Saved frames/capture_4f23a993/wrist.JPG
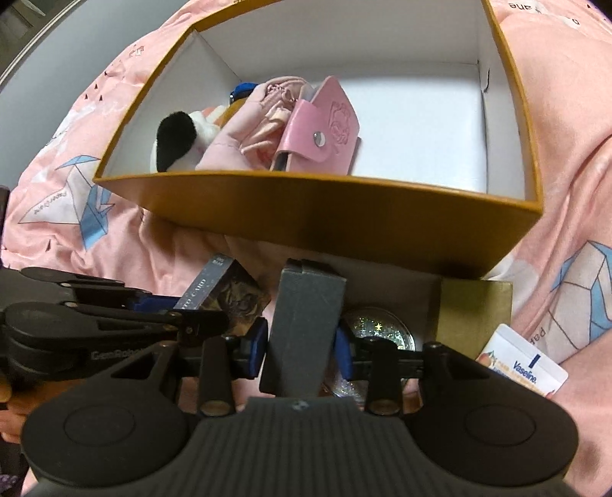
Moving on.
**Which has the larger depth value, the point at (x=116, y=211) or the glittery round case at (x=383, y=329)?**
Looks like the point at (x=116, y=211).

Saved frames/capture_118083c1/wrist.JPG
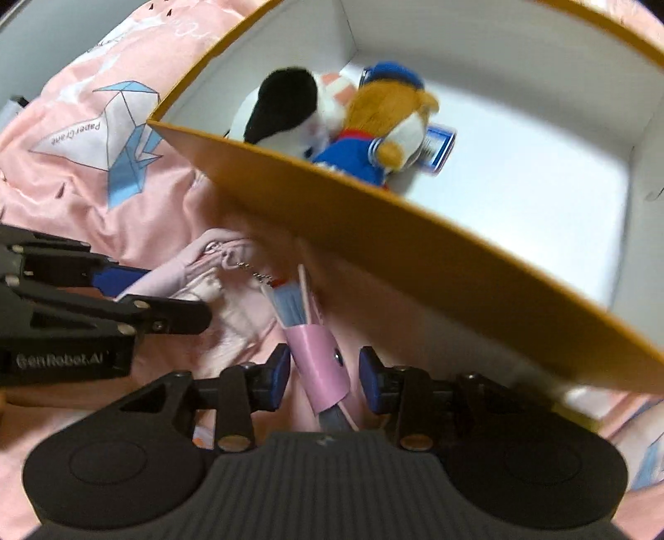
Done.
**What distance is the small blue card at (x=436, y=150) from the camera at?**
The depth is 20.3cm.

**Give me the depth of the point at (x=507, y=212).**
Roughly 18.7cm.

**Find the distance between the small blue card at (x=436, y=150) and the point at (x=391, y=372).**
That's roughly 17.6cm.

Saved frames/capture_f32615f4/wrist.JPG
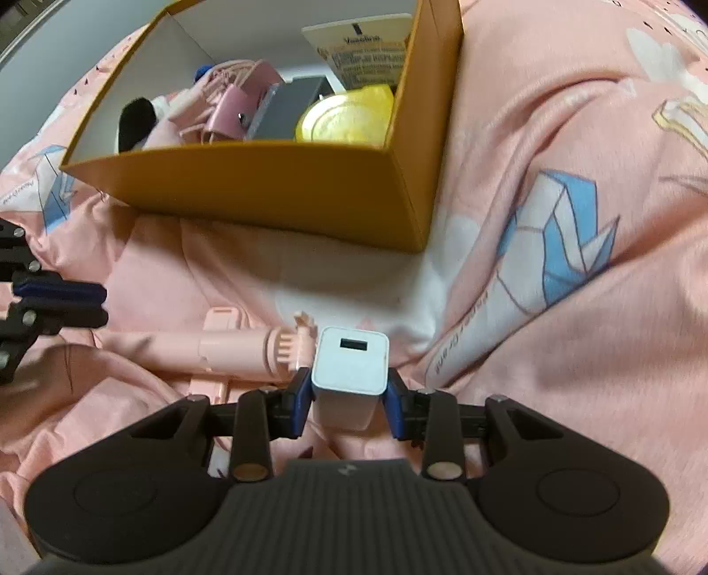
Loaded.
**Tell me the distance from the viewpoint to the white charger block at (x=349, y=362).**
Approximately 11.9cm.

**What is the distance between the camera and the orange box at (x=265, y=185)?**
14.4cm or so.

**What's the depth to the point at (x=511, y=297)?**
11.3cm, roughly.

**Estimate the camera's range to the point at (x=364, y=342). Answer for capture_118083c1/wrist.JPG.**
Approximately 20.3cm.

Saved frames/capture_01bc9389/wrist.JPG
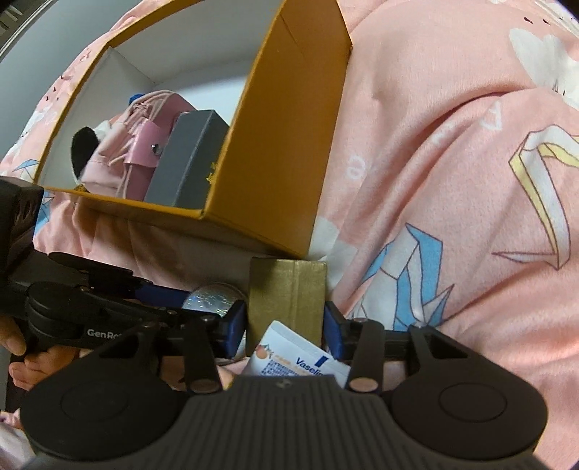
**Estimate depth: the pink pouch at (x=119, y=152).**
Estimated at 18.2cm.

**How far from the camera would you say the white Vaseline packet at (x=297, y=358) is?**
The depth is 10.7cm.

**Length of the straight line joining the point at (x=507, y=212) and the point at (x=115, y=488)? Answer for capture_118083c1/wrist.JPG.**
Around 24.2cm, point to point.

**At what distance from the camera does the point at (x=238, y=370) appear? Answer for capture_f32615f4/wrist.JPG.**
Roughly 19.0cm from the viewpoint.

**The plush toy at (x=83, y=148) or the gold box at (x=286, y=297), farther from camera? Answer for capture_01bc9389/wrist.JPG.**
The plush toy is farther.

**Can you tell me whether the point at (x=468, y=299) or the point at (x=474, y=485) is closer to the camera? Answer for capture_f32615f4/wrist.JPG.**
Going with the point at (x=474, y=485).

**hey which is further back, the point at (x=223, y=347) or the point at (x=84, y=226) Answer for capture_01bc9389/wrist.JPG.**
Farther: the point at (x=84, y=226)

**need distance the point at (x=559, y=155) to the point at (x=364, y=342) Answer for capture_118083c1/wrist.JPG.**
Estimated: 21.8cm.

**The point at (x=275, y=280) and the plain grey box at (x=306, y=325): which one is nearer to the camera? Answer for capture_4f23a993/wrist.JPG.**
The plain grey box at (x=306, y=325) is the nearer one.

